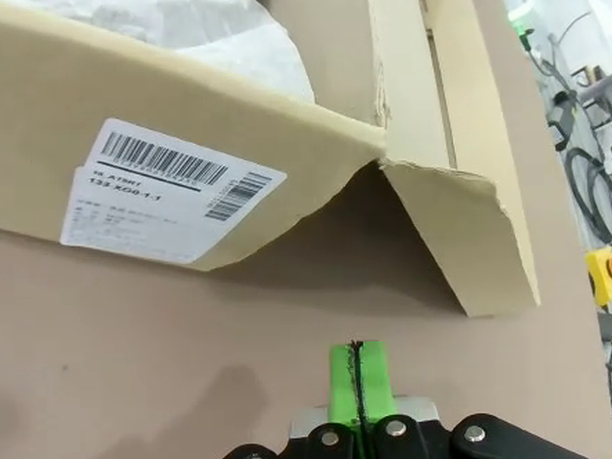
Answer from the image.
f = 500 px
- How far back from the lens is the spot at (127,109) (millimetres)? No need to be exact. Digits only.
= 104
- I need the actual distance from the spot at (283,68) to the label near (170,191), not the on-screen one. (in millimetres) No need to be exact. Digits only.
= 51
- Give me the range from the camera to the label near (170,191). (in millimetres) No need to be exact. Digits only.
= 137
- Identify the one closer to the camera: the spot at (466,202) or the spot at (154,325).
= spot at (466,202)
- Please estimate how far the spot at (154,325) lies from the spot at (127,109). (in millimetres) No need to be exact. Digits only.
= 113
